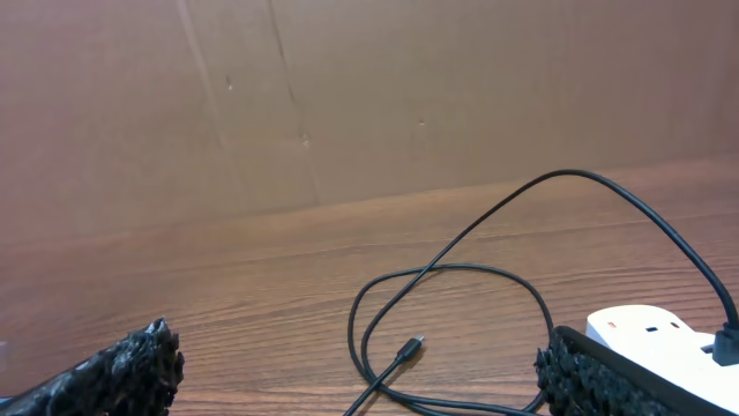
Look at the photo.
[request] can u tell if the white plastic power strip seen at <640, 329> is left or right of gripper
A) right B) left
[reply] A
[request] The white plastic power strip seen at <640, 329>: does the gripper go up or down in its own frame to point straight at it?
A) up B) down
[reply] B
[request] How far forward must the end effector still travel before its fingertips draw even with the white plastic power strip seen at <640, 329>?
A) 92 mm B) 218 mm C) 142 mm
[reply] C
